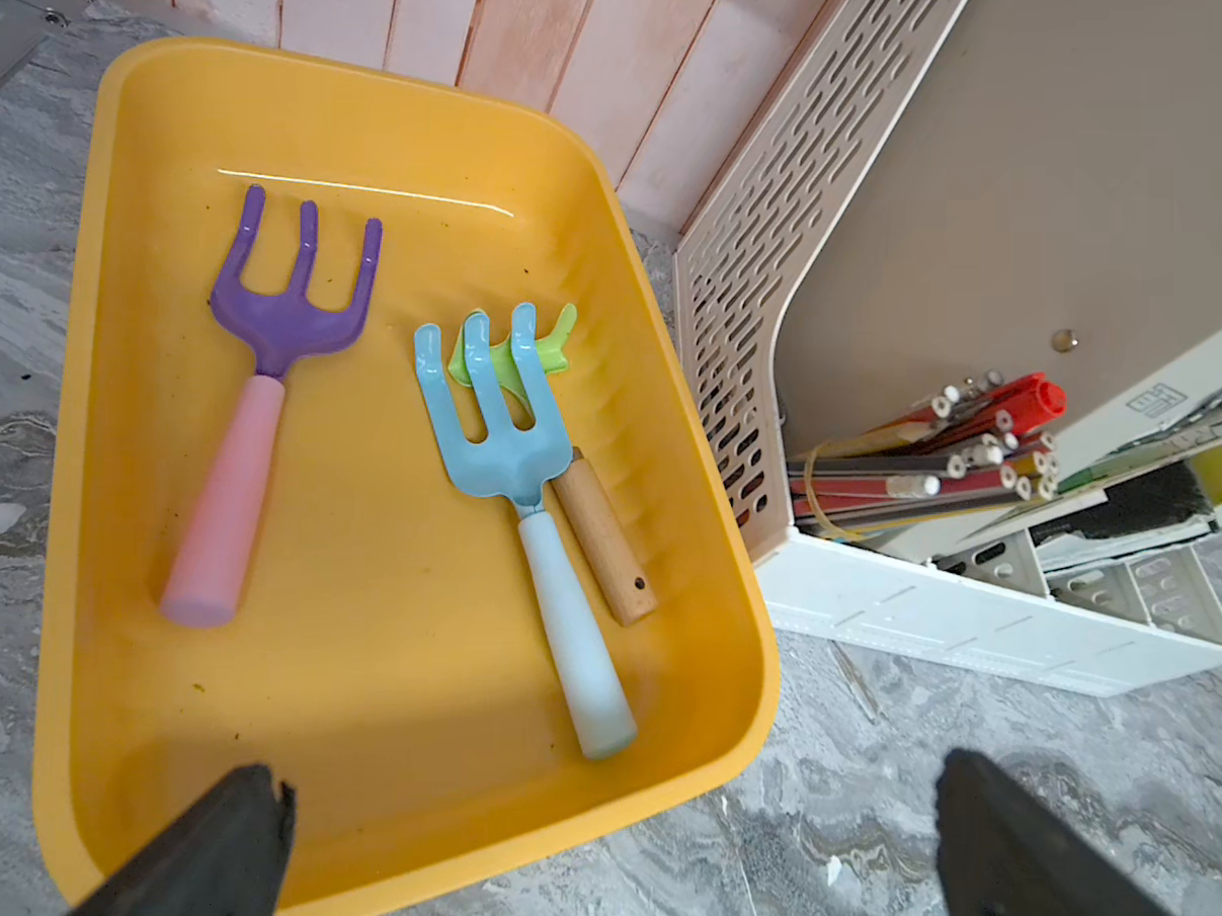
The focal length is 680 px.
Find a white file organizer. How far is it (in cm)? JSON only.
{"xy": [809, 199], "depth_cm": 35.6}
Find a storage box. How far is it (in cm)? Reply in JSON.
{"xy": [68, 515], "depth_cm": 20.0}
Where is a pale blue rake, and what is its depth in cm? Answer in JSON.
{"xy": [525, 503], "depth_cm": 32.8}
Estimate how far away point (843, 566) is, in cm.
31.0
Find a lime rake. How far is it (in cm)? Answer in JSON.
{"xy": [604, 530], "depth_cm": 33.0}
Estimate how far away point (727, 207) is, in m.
0.44
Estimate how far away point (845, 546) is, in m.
0.30
